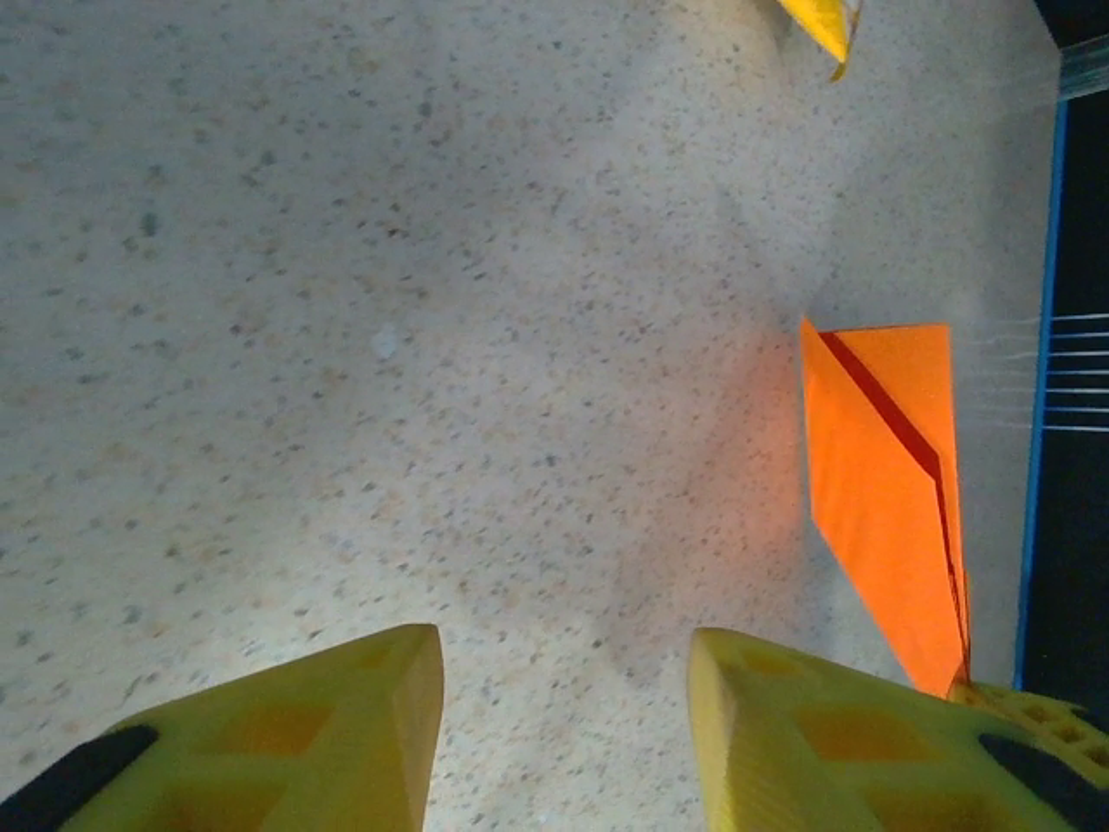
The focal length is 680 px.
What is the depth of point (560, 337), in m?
0.237
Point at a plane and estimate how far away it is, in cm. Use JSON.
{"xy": [874, 486], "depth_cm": 29.3}
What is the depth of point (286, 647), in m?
0.177
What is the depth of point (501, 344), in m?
0.220
